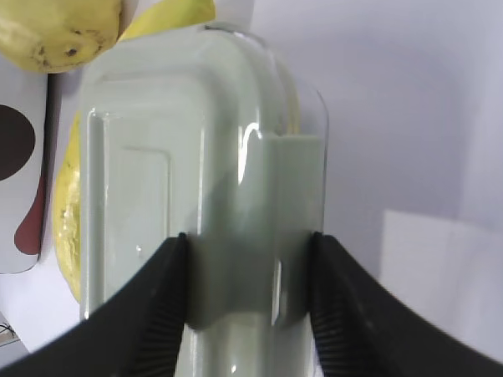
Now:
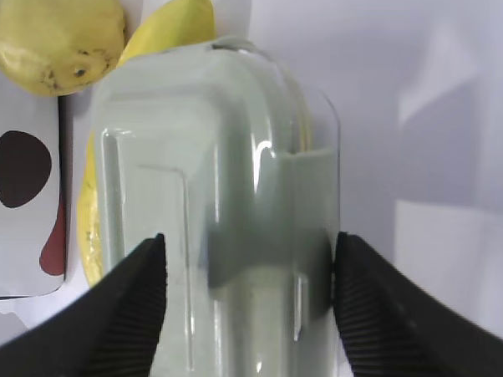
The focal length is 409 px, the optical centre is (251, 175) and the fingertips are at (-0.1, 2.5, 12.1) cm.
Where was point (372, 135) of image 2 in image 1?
[361, 137]
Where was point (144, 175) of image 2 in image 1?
[129, 157]
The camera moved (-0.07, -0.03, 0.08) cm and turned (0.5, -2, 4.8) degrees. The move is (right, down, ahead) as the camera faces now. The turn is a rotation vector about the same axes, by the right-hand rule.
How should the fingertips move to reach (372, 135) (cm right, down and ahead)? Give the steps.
In image 1: (361, 137)
Lens distortion: small
Without the rotation = (361, 137) rotated by (-0.5, 2, -4.8) degrees = (373, 130)
Parallax in y = 130 - 135 = -5 px, too small to triangulate
Depth ~ 14.5 cm
Right of the camera = (x - centre x) * depth / focal length = (372 - 251) * 14.5 / 409 = 4.3 cm
Down from the camera = (y - centre y) * depth / focal length = (135 - 175) * 14.5 / 409 = -1.4 cm
From the fingertips = (right, down, depth) - fingertips = (4.3, -1.4, 14.5) - (-0.1, 2.5, 12.1) = (4.4, -3.9, 2.4) cm
Between the fingers? no
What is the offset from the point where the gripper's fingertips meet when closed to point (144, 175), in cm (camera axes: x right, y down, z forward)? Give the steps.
In image 1: (129, 157)
Lens distortion: small
Without the rotation = (129, 157) rotated by (-0.5, 2, -4.8) degrees = (143, 170)
Parallax in y = 170 - 175 = -5 px, too small to triangulate
Depth ~ 13.0 cm
Right of the camera = (x - centre x) * depth / focal length = (144 - 251) * 13.0 / 409 = -3.4 cm
Down from the camera = (y - centre y) * depth / focal length = (175 - 175) * 13.0 / 409 = 0.0 cm
From the fingertips = (right, down, depth) - fingertips = (-3.4, 0.0, 13.0) - (-0.1, 2.5, 12.1) = (-3.3, -2.5, 0.9) cm
Between the fingers? no
